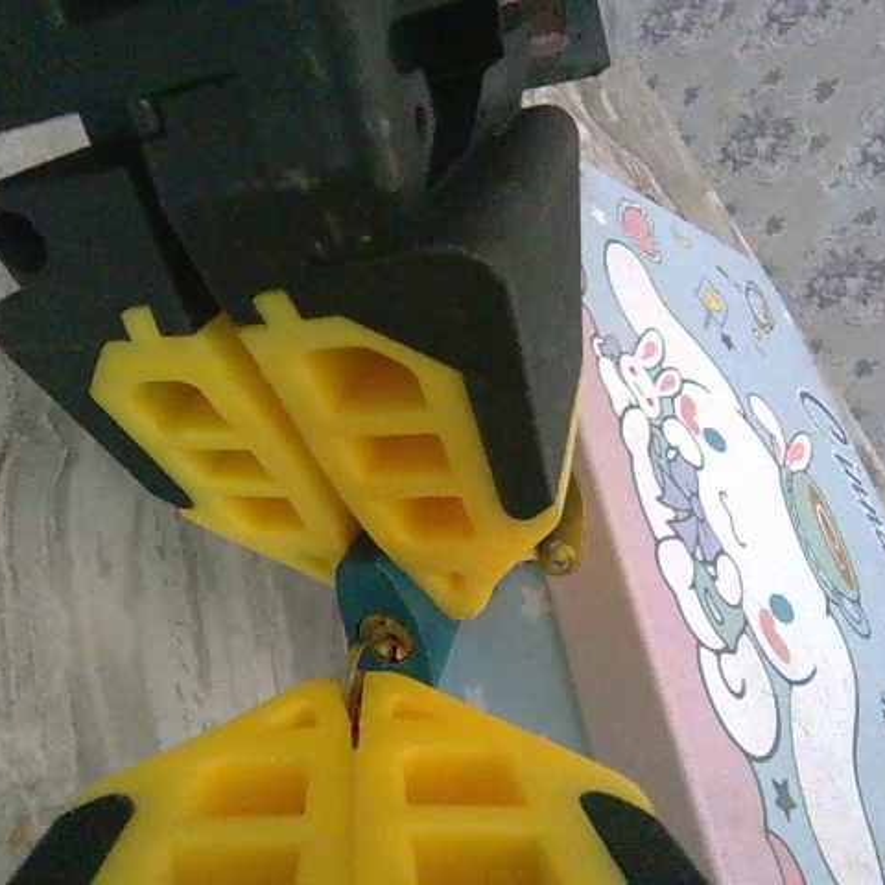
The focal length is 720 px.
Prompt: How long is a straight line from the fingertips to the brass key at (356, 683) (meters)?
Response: 0.007m

